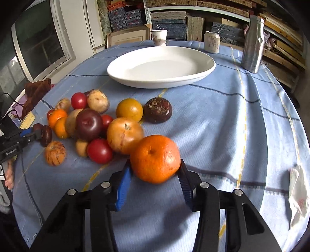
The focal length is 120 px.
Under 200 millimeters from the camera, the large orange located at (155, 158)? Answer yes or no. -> yes
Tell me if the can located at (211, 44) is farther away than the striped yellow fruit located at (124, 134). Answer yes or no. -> yes
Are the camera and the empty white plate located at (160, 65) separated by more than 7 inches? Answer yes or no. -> yes
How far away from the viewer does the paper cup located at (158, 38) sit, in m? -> 0.395 meters
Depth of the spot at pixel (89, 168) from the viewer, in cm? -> 12.7 centimeters
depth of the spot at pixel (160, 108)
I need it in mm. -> 156 millimeters
